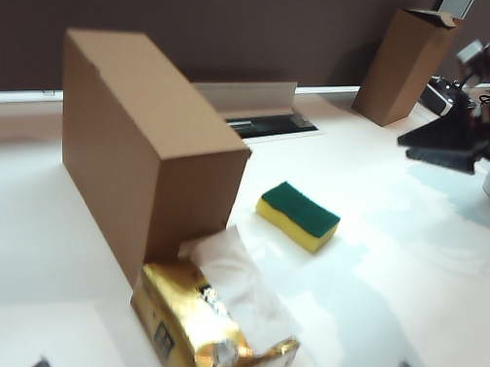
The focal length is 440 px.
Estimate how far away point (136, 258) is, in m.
0.428
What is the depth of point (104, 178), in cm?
45.8
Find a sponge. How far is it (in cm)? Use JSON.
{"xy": [303, 219], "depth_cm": 59.9}
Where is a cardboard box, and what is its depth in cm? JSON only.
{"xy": [154, 161], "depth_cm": 35.6}
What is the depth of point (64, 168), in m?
0.566
